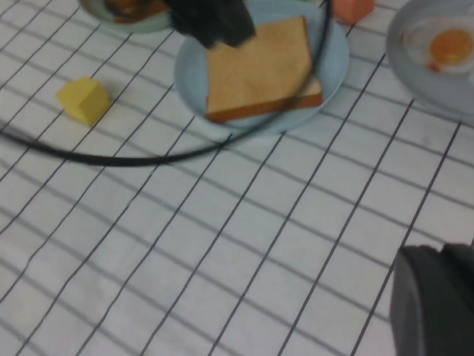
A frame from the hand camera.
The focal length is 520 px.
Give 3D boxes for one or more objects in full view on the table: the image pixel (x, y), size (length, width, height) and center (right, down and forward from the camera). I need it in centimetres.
yellow block: [85, 100], [4.1, 3.7, 3.6], [-16.6, -8.1, 56.0] cm

